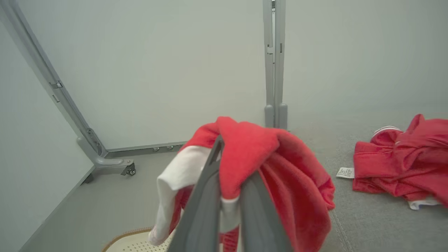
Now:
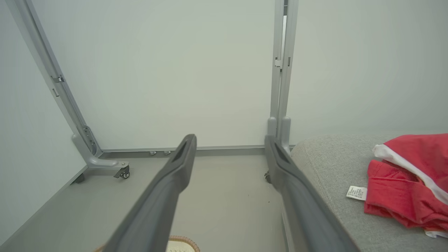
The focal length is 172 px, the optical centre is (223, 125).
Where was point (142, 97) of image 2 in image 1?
[139, 96]
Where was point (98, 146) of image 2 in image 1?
[103, 146]
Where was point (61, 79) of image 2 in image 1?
[59, 85]
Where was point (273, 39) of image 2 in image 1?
[264, 27]
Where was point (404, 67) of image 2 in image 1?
[399, 44]
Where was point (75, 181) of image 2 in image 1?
[85, 181]
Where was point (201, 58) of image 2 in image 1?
[193, 52]
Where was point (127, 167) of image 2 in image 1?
[132, 164]
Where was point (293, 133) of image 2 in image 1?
[290, 119]
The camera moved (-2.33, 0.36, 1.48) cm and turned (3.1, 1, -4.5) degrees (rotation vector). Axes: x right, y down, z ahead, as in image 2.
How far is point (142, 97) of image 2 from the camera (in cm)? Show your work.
In image 1: (139, 96)
Lens distortion: small
With the camera's turn undone = (139, 96) rotated by (-3.1, -1, 4.5) degrees = (138, 99)
Disparity in x = 138 - 142 = -4 px, too small to triangulate
Depth ~ 80.3 cm
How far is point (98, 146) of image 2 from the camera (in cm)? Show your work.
In image 1: (103, 146)
Lens distortion: small
With the camera's turn undone = (103, 146) rotated by (-3.1, -1, 4.5) degrees = (96, 146)
Disparity in x = 96 - 98 = -2 px, too small to triangulate
Depth ~ 95.2 cm
